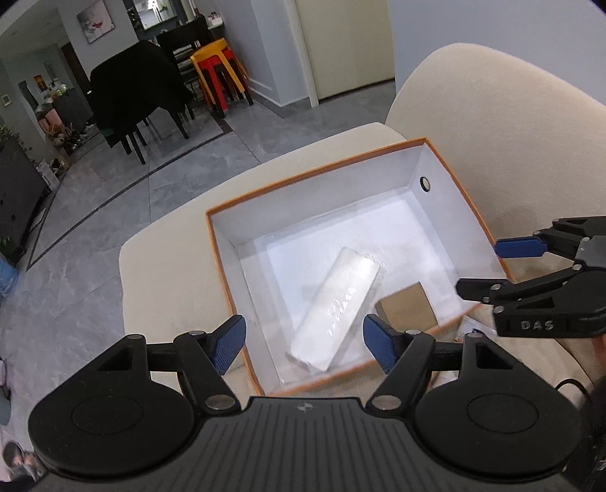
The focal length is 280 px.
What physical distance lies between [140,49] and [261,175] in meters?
1.663

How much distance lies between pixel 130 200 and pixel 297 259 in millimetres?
1584

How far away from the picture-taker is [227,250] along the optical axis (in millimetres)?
342

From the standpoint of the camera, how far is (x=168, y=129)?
2078 mm

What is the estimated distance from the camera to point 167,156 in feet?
5.692

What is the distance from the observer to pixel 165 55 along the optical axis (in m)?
1.339

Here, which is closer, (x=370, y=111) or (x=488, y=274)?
(x=488, y=274)

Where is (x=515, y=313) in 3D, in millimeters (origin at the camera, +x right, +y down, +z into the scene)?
(115, 33, 124)

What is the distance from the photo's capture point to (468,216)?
30.1cm

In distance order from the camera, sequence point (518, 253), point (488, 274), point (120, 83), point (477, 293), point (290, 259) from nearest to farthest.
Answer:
point (477, 293) → point (518, 253) → point (488, 274) → point (290, 259) → point (120, 83)

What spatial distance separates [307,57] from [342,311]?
1.696 m

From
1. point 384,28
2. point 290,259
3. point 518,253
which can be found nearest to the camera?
point 518,253

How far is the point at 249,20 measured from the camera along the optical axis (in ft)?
4.040

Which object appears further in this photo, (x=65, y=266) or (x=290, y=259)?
(x=65, y=266)

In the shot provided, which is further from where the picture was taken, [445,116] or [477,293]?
[445,116]

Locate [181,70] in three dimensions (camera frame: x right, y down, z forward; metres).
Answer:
(-1.133, -1.658, 1.971)

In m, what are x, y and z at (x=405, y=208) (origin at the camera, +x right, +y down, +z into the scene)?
(0.149, -0.071, 0.414)

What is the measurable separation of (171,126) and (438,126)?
2.379 m

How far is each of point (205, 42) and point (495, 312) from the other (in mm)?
2700

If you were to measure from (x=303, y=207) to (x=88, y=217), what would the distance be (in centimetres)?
192.9

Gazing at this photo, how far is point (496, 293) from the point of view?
14.8cm

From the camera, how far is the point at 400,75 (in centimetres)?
72.5

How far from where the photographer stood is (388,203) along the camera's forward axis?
16.48 inches
